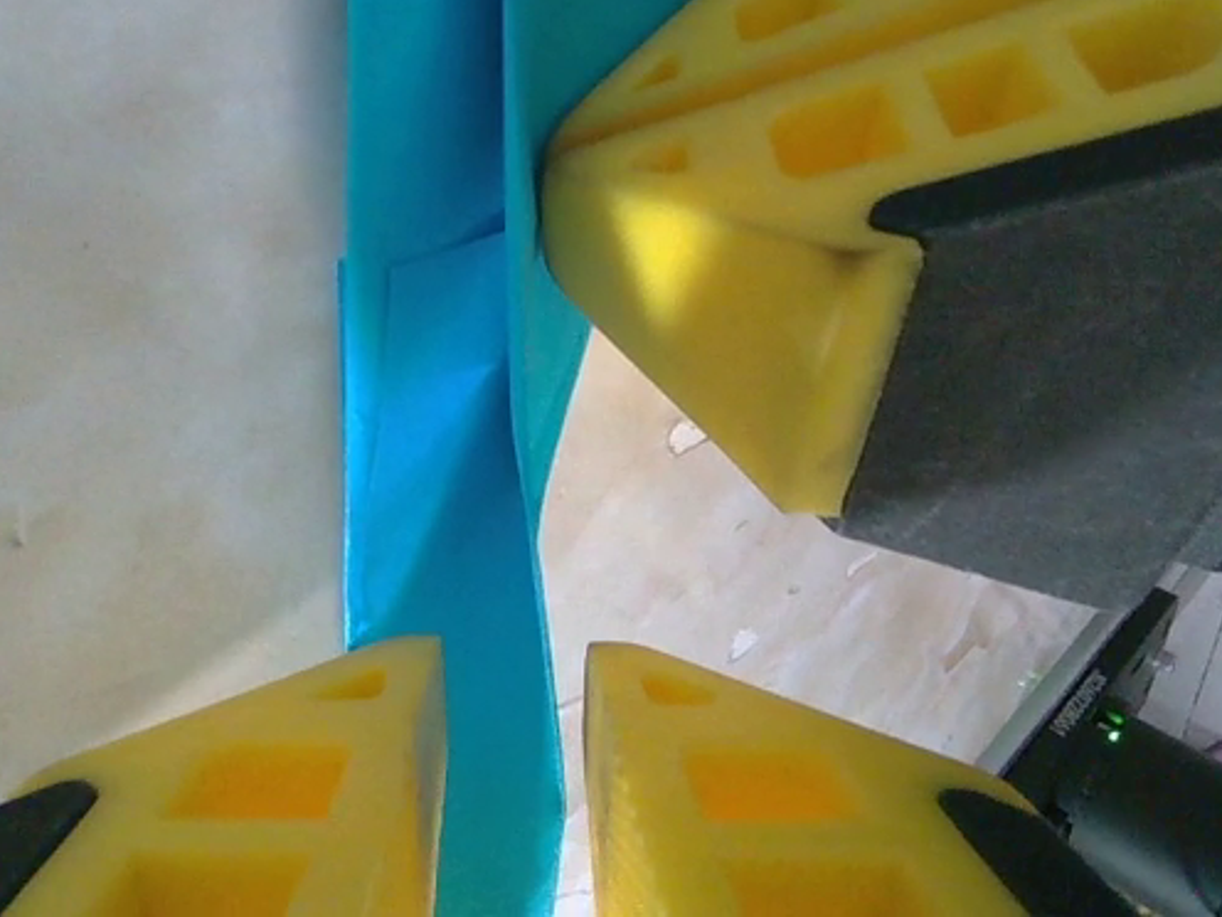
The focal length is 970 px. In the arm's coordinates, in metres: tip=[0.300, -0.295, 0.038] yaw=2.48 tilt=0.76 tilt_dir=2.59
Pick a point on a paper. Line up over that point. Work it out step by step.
Paper: at (439, 104)
Spot straight below the gripper: (414, 610)
Error right in the picture ≈ 0.007 m
Error up in the picture ≈ 0.053 m
Picture right, in the arm's axes = (cos(yaw), sin(yaw)) = (cos(2.48), sin(2.48)) = (-0.789, 0.614)
Picture up, in the arm's axes = (-sin(yaw), cos(yaw)) = (-0.614, -0.789)
Move = error right × picture right + error up × picture up = 0.007 × (-0.789, 0.614) + 0.053 × (-0.614, -0.789) = (-0.038, -0.038) m
Target = tip + move = (0.300, -0.295) + (-0.038, -0.038) = (0.262, -0.333) m
Distance to move = √((-0.038)² + (-0.038)²) = 0.054 m
Lined up before moving (within 0.02 m)? 0.054 ≥ 0.02, so no
